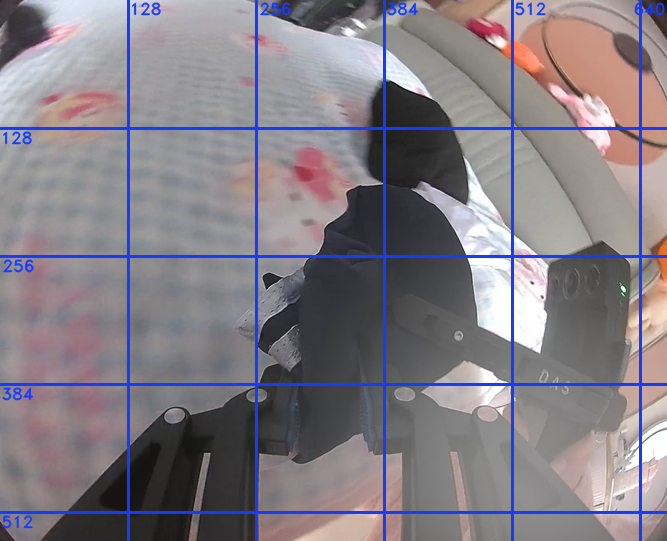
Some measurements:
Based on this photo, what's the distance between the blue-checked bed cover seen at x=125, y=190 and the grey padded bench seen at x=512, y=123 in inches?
39.2 inches

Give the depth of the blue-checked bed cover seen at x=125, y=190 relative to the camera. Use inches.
7.3 inches

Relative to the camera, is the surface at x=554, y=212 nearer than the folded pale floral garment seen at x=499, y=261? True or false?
false

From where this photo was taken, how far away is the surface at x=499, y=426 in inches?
2.4 inches

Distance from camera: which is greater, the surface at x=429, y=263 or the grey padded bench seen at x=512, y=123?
the grey padded bench seen at x=512, y=123

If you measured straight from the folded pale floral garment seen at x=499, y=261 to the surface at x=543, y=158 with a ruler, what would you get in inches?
20.2 inches

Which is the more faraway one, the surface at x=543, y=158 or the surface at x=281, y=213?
the surface at x=543, y=158

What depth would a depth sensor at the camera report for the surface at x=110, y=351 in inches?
5.2 inches

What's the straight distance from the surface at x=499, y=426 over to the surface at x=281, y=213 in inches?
11.2 inches

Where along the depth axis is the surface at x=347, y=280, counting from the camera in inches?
4.3 inches

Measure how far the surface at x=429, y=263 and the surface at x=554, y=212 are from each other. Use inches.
30.3 inches

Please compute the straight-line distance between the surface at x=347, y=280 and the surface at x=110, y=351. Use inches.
6.4 inches

